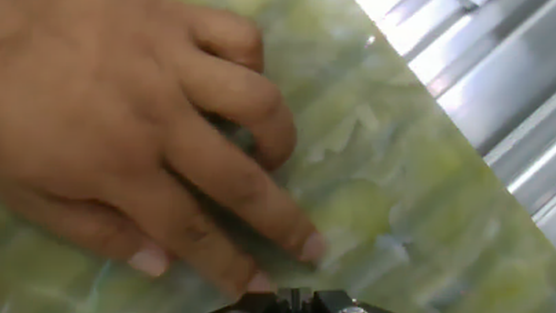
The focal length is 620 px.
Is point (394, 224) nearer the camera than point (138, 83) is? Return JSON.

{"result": false}

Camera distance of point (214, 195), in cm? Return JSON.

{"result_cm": 24.5}

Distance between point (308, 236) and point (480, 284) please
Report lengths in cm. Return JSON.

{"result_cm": 9.5}

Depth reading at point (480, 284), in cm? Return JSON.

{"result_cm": 30.5}

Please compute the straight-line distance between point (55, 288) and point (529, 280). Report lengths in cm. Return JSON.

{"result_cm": 22.4}

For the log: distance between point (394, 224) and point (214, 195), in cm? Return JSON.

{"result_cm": 9.9}

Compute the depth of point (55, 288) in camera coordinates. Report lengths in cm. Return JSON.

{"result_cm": 28.4}

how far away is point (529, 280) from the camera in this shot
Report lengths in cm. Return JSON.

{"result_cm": 30.7}

